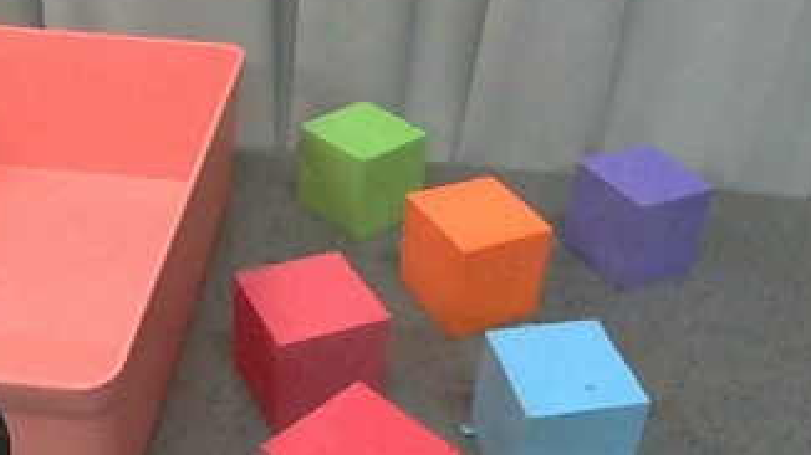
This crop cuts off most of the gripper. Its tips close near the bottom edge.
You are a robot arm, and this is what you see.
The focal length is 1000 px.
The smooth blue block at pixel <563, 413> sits 42.7 centimetres from the camera.
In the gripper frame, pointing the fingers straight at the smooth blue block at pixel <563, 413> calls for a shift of 9.3 centimetres right and 20.5 centimetres down.
